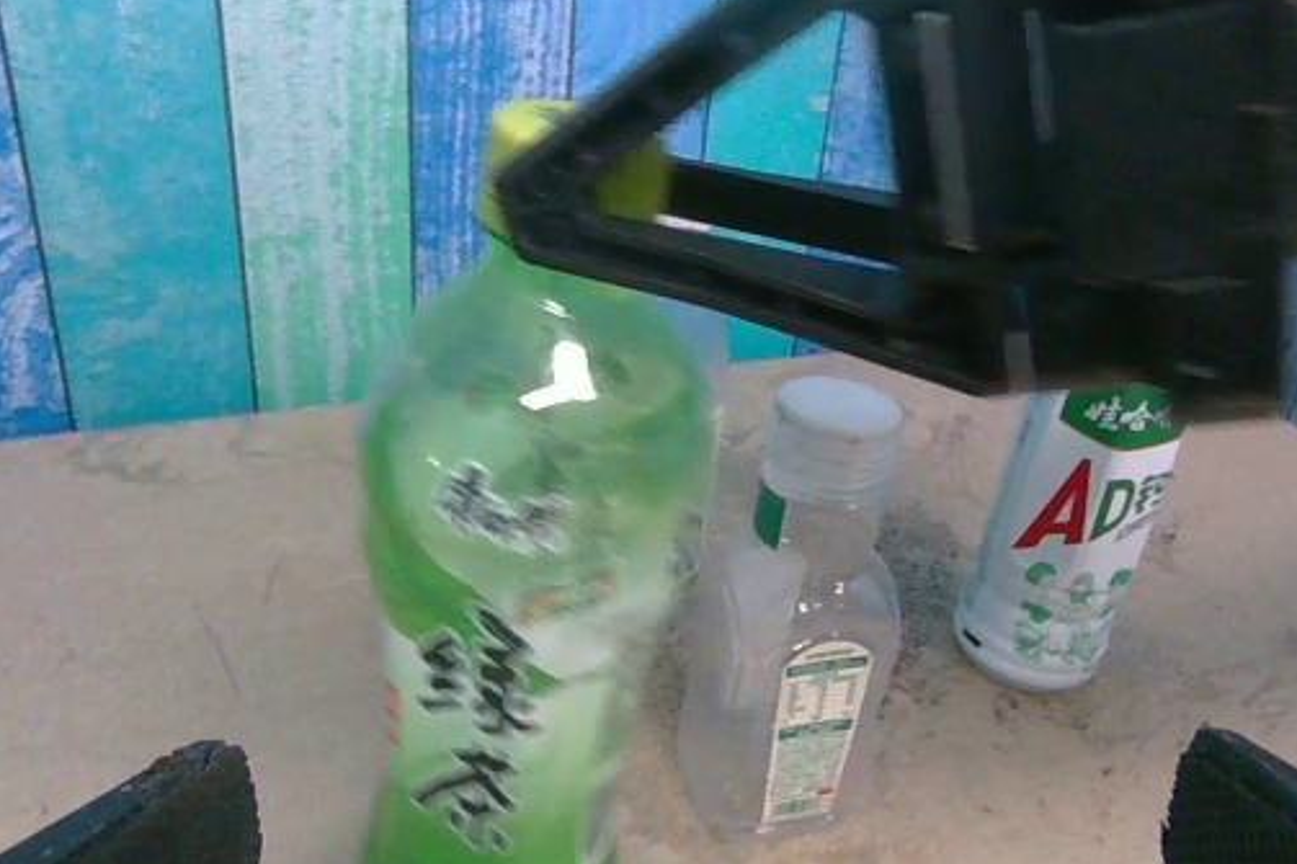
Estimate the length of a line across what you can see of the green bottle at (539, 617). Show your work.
Actual size: about 5.5 cm
Edge pixels: (370, 576), (653, 645)
Size in pixels = sqrt((653 - 370)^2 + (645 - 576)^2) = 291 px
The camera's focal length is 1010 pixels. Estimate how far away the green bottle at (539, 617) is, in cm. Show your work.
Distance from the camera = focal length * actual size / size in pixels = 1010 * 5.5 / 291 = 19.1 cm
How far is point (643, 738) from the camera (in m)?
0.394
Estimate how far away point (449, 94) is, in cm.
57.3
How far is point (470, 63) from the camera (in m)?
0.570
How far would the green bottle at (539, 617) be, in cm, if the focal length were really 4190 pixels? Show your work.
Distance from the camera = focal length * actual size / size in pixels = 4190 * 5.5 / 291 = 79.2 cm
